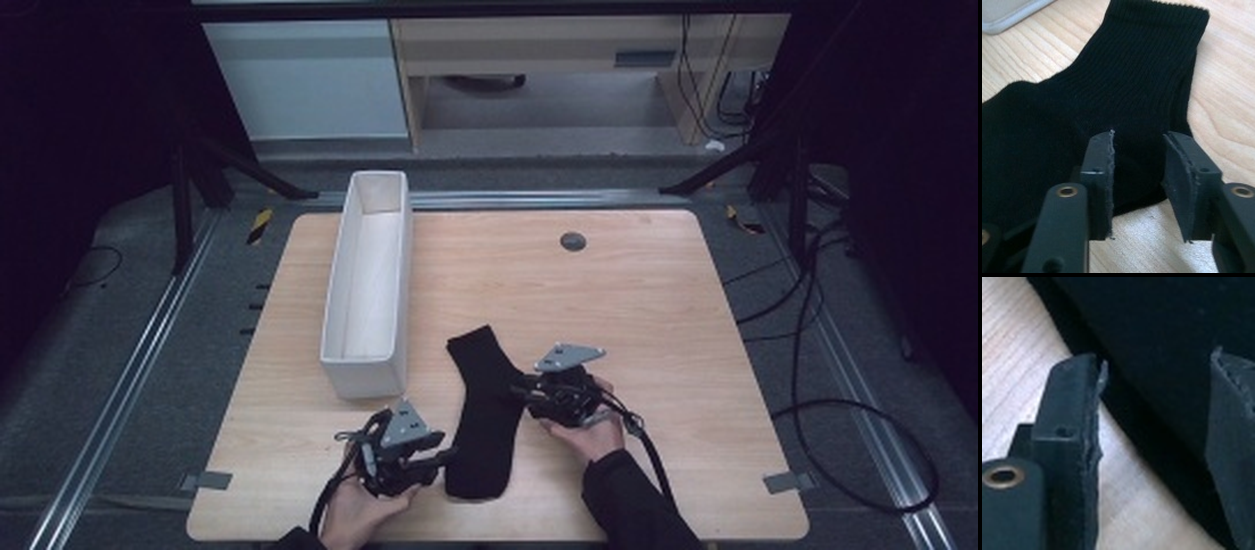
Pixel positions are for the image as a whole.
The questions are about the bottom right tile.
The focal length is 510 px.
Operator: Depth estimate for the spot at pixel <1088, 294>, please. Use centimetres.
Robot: 14.5 cm
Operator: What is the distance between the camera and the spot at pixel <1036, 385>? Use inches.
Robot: 5.6 in
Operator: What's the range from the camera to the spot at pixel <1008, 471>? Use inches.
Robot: 2.8 in
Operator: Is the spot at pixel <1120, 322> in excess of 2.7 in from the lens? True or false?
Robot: true
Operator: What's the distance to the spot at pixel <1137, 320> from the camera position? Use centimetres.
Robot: 14.2 cm
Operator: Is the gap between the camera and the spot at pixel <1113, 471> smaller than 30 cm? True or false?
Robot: true
